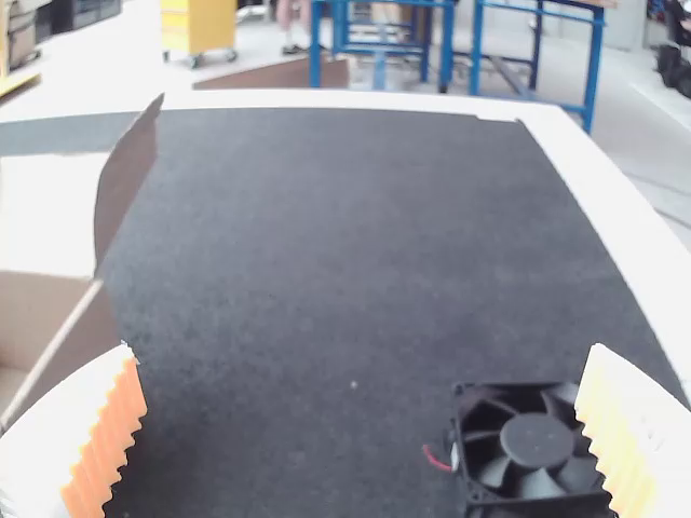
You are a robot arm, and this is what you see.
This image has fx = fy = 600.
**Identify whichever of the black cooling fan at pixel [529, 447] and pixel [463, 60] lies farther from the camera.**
Pixel [463, 60].

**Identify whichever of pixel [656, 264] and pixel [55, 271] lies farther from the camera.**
Pixel [656, 264].

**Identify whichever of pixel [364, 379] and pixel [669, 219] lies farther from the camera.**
Pixel [669, 219].

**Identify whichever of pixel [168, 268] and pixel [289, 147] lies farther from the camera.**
Pixel [289, 147].

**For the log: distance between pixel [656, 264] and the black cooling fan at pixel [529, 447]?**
352 mm.

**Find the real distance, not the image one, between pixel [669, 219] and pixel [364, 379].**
2714 mm.

